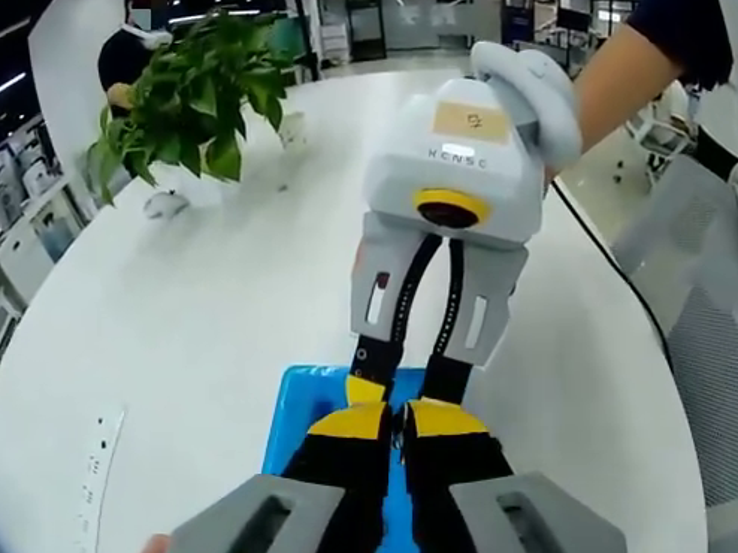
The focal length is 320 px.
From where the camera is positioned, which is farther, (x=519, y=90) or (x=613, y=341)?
(x=613, y=341)

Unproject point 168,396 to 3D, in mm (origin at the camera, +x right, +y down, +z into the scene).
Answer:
(-213, 128, 265)

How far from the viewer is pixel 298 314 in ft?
1.069

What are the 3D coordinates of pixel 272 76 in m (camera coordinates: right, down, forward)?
(-0.154, -0.299, 0.396)

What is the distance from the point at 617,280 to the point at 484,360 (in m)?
0.273

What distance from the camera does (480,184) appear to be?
9.4 centimetres

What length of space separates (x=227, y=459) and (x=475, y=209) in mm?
268

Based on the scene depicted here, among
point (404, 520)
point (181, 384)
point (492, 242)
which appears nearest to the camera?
point (492, 242)

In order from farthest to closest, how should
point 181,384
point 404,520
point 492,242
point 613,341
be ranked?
point 181,384
point 613,341
point 404,520
point 492,242

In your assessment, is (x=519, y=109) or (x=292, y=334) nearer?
(x=519, y=109)

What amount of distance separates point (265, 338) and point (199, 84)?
34.0 cm

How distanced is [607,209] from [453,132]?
2149mm

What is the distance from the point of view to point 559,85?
86 millimetres

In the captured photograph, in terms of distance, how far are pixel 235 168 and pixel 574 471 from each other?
0.541m

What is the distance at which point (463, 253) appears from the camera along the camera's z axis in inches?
5.96

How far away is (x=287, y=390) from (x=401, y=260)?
5.00 inches

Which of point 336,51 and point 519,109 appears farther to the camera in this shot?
point 336,51

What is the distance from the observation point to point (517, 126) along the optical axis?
0.317 feet

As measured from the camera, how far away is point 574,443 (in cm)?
18.4

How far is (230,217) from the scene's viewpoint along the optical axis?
492 millimetres

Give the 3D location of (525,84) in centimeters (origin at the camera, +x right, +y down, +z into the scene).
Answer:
(5.7, -7.1, 9.1)

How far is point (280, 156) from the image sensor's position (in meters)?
0.659

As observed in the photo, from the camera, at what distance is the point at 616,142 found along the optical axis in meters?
2.312
